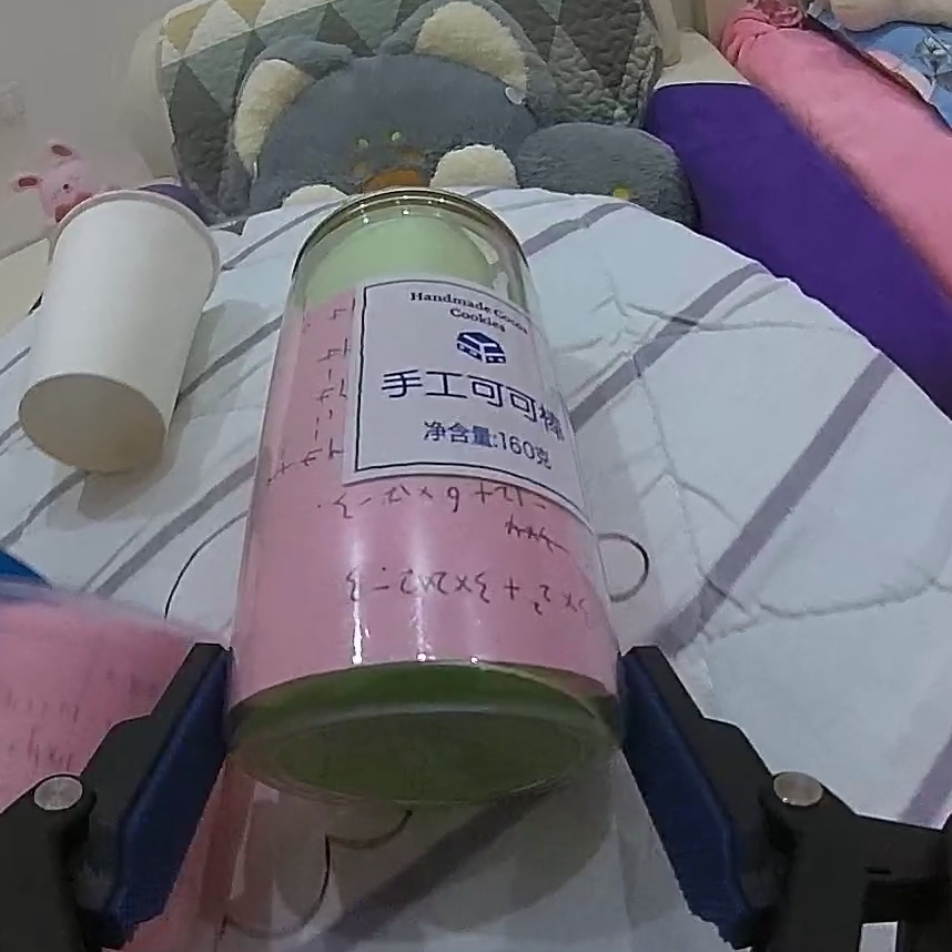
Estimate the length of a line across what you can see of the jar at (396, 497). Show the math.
Physical size ≈ 5.6 cm
Edge pixels: (252, 497), (581, 497)
Size in the image = 581 - 252 = 329 px
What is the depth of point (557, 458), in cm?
11.5
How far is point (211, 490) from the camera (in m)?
0.203
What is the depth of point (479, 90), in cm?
65.6
